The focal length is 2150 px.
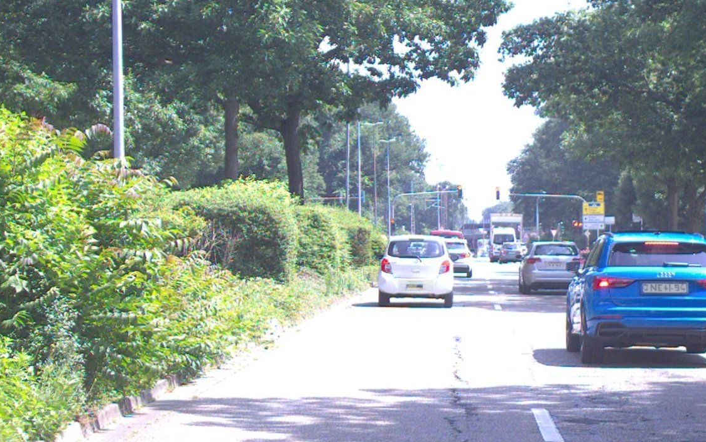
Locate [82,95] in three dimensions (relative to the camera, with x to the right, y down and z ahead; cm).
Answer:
(-882, -407, 7037)

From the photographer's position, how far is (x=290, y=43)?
156 feet

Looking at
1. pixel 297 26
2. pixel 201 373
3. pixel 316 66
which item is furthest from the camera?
pixel 316 66

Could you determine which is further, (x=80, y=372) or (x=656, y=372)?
(x=656, y=372)

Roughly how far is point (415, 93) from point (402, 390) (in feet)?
151

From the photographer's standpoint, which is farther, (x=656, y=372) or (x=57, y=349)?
(x=656, y=372)

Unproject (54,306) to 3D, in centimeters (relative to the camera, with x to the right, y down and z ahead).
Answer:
(-218, 62, 1575)

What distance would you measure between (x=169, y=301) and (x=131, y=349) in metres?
1.92

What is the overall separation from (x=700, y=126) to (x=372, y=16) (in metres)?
15.2

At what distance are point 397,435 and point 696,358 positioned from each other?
10.7 meters

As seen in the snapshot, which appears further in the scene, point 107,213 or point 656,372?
point 656,372

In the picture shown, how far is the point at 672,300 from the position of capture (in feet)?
79.6

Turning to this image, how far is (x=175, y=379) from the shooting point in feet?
59.9

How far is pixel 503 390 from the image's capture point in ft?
68.8

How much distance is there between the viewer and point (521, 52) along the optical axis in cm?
6240

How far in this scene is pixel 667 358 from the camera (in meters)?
26.5

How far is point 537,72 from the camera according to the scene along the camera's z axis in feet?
202

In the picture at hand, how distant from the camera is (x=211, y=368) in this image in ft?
72.2

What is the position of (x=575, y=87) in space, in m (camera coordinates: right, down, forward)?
(6.51, -3.87, 62.94)

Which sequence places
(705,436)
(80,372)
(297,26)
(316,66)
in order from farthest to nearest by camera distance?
(316,66) → (297,26) → (705,436) → (80,372)

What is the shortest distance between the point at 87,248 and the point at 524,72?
46.7 metres

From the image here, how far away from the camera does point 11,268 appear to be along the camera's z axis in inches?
607

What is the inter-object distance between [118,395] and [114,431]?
0.99ft
